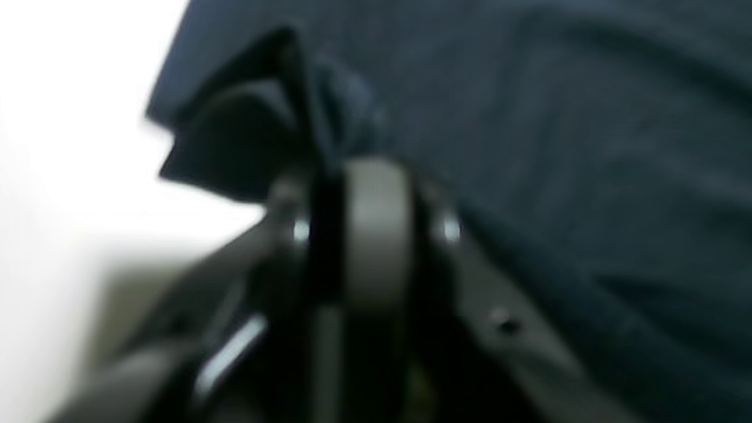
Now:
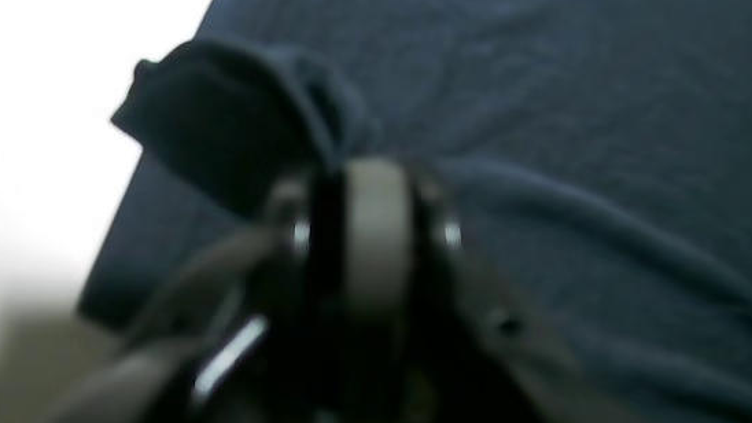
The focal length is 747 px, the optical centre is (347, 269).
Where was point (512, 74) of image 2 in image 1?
out of view
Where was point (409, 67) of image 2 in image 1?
out of view
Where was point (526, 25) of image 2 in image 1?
out of view
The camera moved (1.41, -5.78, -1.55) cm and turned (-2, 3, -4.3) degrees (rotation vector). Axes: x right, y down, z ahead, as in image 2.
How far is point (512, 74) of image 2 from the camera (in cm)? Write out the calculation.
Same point in image 1: out of view, so can't triangulate
Estimated depth ≈ 27.1 cm
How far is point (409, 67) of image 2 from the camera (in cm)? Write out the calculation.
Same point in image 1: out of view, so can't triangulate
Estimated depth ≈ 25.2 cm
